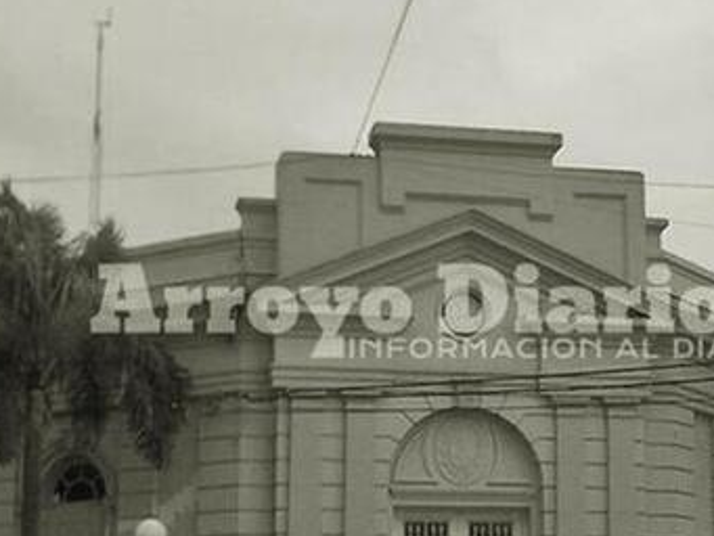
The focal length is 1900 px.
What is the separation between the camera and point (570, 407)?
2933 cm

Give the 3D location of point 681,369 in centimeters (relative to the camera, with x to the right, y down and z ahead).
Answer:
(523, 163, 3051)

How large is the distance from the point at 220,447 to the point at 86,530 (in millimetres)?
3363

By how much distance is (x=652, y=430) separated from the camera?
2983 cm

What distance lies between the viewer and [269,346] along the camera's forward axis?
29076 millimetres

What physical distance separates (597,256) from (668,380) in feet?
7.44

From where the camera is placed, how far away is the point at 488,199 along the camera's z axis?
30.0 m

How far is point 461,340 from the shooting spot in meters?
29.4

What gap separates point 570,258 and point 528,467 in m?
3.33

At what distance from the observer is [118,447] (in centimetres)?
3036

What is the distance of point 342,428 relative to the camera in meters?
28.8

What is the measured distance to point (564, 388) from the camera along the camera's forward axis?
1156 inches

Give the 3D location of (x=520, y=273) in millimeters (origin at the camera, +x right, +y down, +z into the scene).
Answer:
(2546, 82, 29634)

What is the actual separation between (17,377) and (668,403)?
33.6 ft

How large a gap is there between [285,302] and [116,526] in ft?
15.4

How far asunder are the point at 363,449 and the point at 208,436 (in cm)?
243

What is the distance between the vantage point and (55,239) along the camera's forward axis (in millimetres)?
27807

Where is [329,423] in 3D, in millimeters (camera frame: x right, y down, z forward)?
(-411, 2358, 28757)
